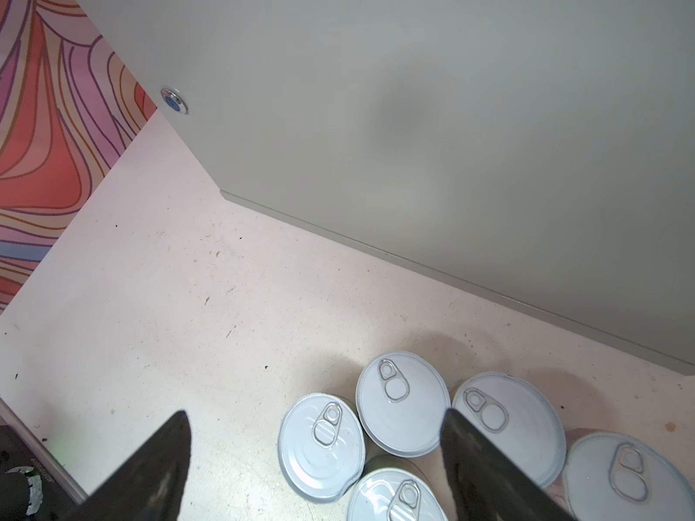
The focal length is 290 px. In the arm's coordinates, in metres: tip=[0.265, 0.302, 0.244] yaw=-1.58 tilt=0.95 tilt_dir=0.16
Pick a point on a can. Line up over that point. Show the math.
Can: at (404, 402)
Going straight down, the gripper lands at: (354, 419)
Error right in the picture ≈ 0.041 m
Error up in the picture ≈ 0.011 m
Picture right, in the arm's axes = (cos(yaw), sin(yaw)) = (cos(-1.58), sin(-1.58)) = (-0.009, -1.000)
Picture up, in the arm's axes = (-sin(yaw), cos(yaw)) = (1.000, -0.009)
Move = error right × picture right + error up × picture up = 0.041 × (-0.009, -1.000) + 0.011 × (1.000, -0.009) = (0.011, -0.041) m
New position = tip + move = (0.265, 0.302) + (0.011, -0.041) = (0.276, 0.261) m
Length of the move = √(0.011² + (-0.041)²) = 0.042 m
Lined up before the move (within 0.02 m)? 0.042 ≥ 0.02, so no
